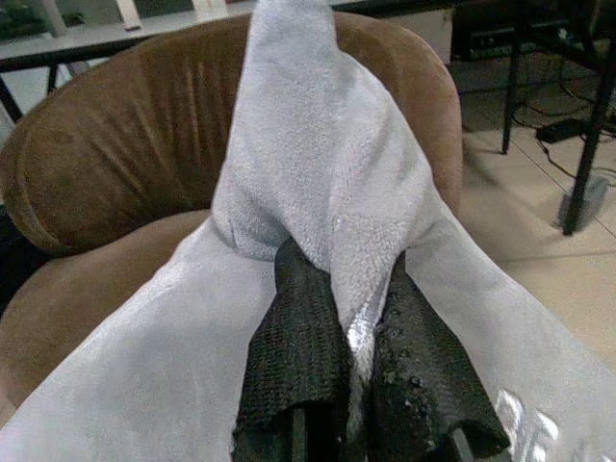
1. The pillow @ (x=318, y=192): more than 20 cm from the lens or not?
no
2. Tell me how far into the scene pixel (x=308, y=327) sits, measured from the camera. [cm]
6.3 cm
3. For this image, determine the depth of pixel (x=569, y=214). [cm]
114.5 cm
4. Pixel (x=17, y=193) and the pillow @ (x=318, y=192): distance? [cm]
86.9 cm
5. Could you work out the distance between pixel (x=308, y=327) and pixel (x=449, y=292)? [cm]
5.9 cm
